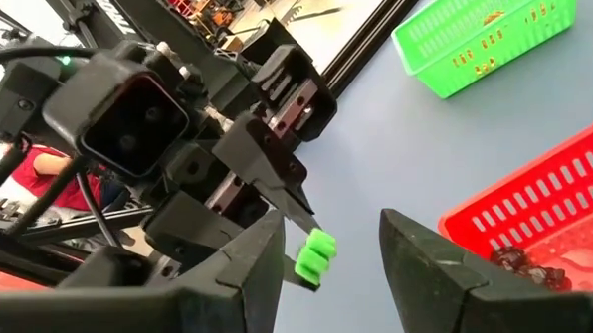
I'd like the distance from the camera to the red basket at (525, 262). 201 millimeters.
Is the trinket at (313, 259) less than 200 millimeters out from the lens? Yes.
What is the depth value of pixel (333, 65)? 562 millimeters.
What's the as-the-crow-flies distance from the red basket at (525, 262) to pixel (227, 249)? 211 millimeters.
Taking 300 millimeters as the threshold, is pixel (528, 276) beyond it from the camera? No.
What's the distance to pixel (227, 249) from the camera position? 74 millimeters.
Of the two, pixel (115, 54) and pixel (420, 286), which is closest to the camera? Pixel (420, 286).
